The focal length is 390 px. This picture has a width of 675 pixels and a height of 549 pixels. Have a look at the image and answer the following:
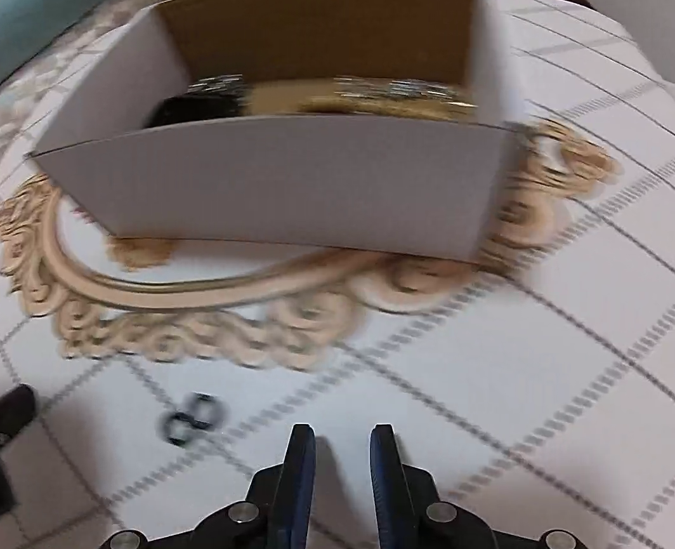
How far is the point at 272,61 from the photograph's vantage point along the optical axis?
0.655 ft

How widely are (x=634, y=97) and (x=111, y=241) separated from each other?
328 mm

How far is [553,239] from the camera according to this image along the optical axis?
14.7 cm

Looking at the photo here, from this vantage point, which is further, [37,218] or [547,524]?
[37,218]

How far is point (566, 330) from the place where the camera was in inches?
5.09

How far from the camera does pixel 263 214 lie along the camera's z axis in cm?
14.1

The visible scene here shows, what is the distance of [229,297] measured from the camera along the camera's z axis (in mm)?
153

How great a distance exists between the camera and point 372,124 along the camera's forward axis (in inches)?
3.65

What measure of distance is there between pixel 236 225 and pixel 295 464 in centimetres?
9.7

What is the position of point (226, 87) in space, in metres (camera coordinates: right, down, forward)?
(-0.064, -0.112, 0.206)

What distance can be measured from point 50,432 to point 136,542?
129 mm

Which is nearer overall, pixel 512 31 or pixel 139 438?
pixel 139 438

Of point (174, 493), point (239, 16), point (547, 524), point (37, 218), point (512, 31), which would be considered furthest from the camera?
point (512, 31)

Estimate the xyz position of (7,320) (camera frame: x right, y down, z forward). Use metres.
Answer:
(-0.196, 0.017, 0.171)

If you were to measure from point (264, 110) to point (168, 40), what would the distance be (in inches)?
3.10

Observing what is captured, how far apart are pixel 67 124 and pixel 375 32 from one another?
15.2 cm

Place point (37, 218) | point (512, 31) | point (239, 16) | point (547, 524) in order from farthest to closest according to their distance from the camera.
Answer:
point (512, 31), point (37, 218), point (239, 16), point (547, 524)

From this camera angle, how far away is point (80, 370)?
14.9 centimetres

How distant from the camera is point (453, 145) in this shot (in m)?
0.094

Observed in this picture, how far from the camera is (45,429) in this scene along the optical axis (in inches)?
5.44

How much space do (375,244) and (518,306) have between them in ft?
0.194

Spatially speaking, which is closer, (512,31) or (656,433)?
(656,433)

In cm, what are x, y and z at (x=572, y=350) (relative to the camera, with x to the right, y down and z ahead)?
(8.8, 2.5, 12.6)
